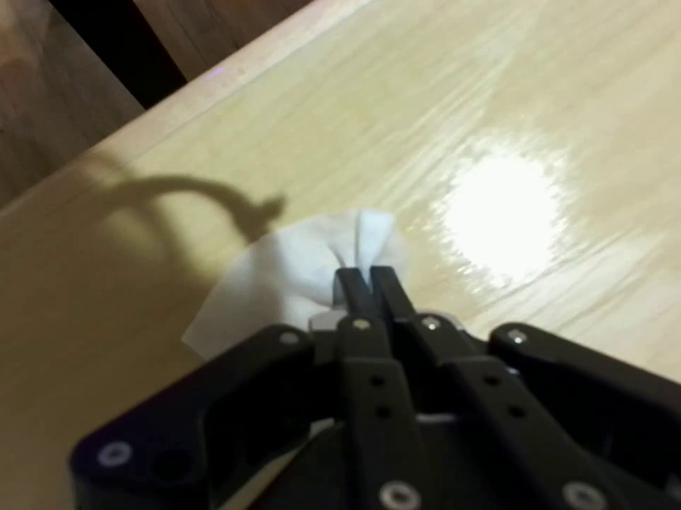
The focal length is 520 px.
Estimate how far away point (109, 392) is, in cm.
18.8
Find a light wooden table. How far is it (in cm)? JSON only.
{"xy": [598, 85], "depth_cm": 17.7}
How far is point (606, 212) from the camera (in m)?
0.165
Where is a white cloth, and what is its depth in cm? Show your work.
Pixel: (264, 283)
Endpoints: (204, 302), (406, 251)
Size in the image = √((406 − 204)² + (302 − 251)²) = 208 px
Physical size ≈ 7.3 cm
Depth = focal length × physical size ÷ size in the image = 520 × 7.3 ÷ 208 = 18.2 cm
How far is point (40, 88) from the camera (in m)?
1.244
